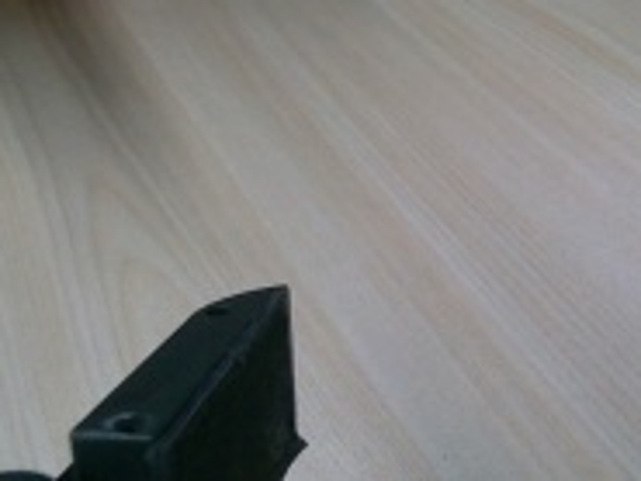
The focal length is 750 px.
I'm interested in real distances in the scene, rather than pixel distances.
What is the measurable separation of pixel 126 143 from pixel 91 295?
62mm

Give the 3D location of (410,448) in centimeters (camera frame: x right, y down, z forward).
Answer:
(2.0, 4.7, 16.6)

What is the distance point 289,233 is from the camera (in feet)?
0.719

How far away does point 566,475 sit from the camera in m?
0.150

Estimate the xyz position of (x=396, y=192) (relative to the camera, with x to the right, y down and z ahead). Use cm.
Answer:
(2.3, -1.4, 21.7)

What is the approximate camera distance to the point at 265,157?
24.3 cm

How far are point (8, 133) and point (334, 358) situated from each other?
0.163 m

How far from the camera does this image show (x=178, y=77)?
283 mm

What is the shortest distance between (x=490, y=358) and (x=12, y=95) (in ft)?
0.703

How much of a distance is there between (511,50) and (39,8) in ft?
0.666

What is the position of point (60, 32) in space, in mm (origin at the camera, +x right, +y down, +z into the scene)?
(-98, -81, 325)

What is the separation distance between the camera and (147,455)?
66 mm

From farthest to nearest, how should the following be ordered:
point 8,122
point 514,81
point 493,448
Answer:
point 8,122 → point 514,81 → point 493,448

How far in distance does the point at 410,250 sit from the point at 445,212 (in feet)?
0.051

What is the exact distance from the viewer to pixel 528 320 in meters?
0.176

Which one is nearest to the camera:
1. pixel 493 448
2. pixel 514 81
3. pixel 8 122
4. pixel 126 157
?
pixel 493 448

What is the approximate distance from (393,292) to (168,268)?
0.222 ft

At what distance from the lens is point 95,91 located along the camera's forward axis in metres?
0.291

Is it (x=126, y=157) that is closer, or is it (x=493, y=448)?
(x=493, y=448)

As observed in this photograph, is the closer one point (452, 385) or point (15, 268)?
point (452, 385)

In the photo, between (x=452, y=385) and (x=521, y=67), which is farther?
(x=521, y=67)

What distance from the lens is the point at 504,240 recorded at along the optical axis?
194 millimetres

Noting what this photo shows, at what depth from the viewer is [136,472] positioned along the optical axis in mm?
66
